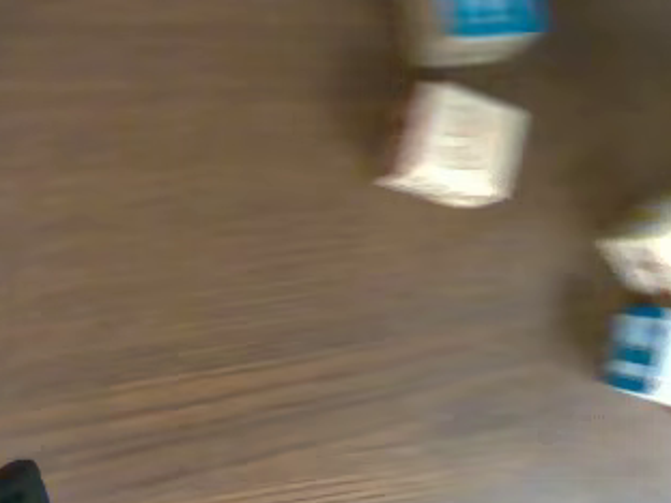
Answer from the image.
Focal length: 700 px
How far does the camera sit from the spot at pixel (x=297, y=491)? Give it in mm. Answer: Approximately 227 millimetres
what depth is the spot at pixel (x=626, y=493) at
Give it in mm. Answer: Approximately 249 millimetres
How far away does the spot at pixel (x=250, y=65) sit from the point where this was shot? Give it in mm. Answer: Approximately 234 millimetres
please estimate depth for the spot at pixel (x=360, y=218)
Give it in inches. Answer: Approximately 9.4 inches
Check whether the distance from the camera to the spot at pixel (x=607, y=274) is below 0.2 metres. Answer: No
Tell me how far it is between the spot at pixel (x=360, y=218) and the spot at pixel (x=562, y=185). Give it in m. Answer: Approximately 0.078 metres
